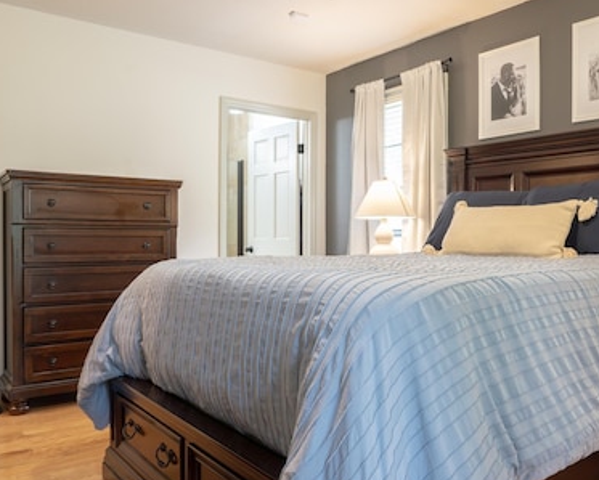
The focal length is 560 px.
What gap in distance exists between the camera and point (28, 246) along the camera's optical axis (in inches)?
134

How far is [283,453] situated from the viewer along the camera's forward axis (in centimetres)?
137

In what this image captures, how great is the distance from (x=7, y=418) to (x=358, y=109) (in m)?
3.23

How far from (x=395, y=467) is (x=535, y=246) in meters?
1.63

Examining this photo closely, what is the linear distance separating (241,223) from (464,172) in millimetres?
2790

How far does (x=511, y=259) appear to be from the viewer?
2.25 m

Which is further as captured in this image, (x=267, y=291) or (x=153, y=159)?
(x=153, y=159)

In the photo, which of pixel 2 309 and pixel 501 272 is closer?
pixel 501 272

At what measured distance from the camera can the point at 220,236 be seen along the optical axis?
14.9 feet

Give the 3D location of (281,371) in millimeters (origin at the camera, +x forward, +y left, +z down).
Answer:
(1340, 39, 313)

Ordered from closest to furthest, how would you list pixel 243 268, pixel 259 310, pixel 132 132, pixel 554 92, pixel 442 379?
pixel 442 379 < pixel 259 310 < pixel 243 268 < pixel 554 92 < pixel 132 132

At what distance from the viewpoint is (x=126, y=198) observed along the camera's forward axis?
3.68 metres

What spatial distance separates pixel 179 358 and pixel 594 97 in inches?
105

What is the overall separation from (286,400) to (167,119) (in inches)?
133

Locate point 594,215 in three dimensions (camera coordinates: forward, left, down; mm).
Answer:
(2421, -1335, -109)

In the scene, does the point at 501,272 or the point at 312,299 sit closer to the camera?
the point at 312,299

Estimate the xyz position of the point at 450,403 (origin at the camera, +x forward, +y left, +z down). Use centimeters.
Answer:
(113, -31, 34)

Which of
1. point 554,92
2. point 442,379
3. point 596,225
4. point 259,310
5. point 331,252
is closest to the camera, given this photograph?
point 442,379

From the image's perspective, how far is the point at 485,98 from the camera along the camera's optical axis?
365cm

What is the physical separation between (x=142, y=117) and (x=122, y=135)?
0.64 feet

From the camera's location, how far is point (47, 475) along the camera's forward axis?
2.45 metres

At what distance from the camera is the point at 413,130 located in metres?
4.06

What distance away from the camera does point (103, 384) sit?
2.27m
